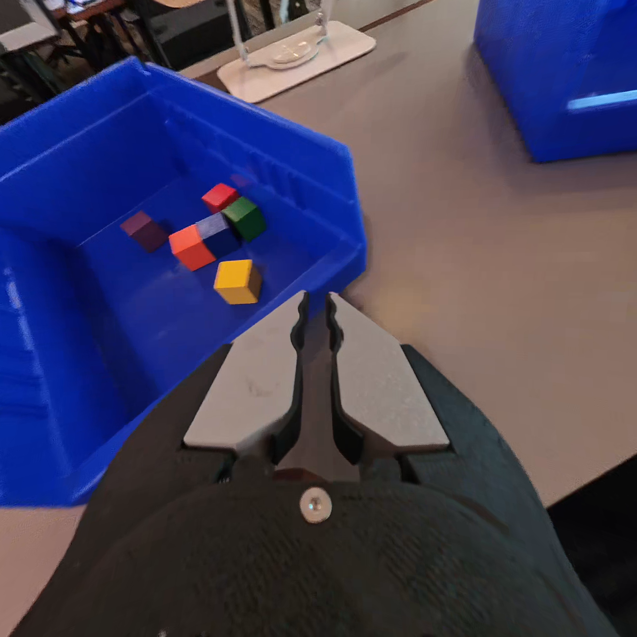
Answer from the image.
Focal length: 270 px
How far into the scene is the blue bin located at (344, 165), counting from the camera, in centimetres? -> 13.1
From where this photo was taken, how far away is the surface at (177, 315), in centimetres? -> 23.0
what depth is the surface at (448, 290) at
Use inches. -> 7.7
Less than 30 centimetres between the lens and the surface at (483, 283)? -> Yes
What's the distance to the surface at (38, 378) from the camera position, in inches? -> 6.3
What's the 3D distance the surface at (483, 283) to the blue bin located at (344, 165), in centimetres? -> 13.3
